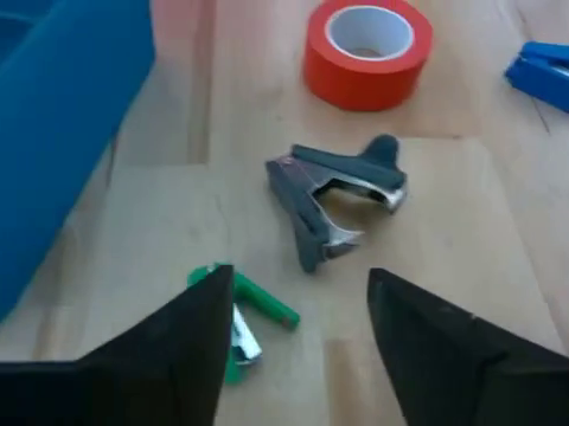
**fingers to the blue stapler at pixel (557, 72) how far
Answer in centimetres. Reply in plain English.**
From the end effector fingertips to the blue stapler at pixel (557, 72) it is 17.7 centimetres.

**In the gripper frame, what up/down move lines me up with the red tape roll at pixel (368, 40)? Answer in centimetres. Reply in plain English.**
The up/down offset of the red tape roll at pixel (368, 40) from the tool axis, in the gripper's frame, is 7.4 centimetres up.

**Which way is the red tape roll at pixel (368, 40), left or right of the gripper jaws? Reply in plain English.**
To grasp the red tape roll at pixel (368, 40), the jaws have to slide right.

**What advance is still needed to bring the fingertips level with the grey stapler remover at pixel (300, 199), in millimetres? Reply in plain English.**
The gripper's remaining advance to be level with the grey stapler remover at pixel (300, 199) is 44 millimetres.

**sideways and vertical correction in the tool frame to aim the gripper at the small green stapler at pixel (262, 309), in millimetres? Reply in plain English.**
The sideways and vertical offset from the gripper's axis to the small green stapler at pixel (262, 309) is 12 millimetres left and 25 millimetres down.

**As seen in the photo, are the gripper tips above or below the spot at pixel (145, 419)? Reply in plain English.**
The gripper tips appear above the spot at pixel (145, 419) in the photo.

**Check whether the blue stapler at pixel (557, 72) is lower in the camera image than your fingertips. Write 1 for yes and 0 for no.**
0.

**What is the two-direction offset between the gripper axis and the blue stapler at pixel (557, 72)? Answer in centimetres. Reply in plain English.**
To line the gripper up with the blue stapler at pixel (557, 72) in its own frame, it should move 13.2 centimetres right and 5.8 centimetres up.

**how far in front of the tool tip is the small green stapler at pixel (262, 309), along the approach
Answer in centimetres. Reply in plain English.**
The forward offset of the small green stapler at pixel (262, 309) from the gripper's fingertips along the tool axis is 2.5 centimetres.

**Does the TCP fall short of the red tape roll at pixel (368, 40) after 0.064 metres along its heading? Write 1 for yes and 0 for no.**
1

